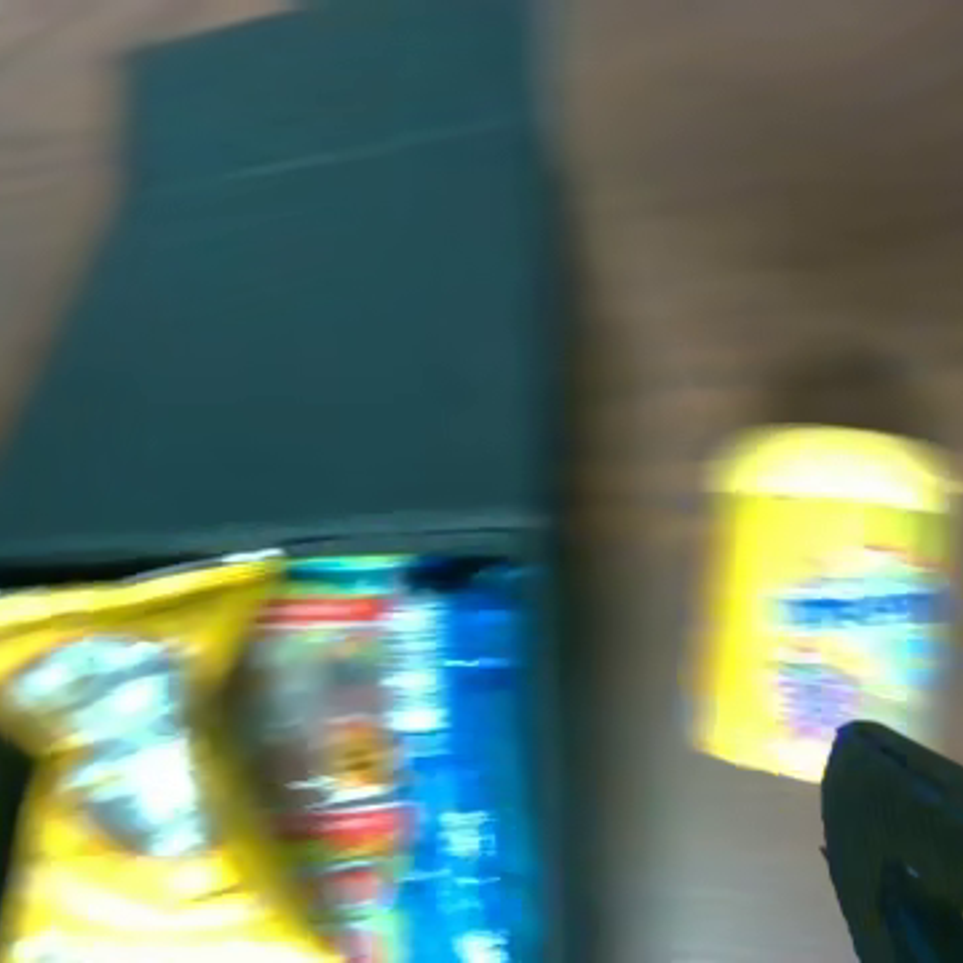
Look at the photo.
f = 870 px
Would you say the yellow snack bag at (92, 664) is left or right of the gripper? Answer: Left.
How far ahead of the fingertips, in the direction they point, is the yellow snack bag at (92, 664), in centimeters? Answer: 14.8 centimetres.
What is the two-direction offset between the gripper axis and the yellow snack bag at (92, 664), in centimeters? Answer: Left: 9.2 centimetres, down: 9.4 centimetres.
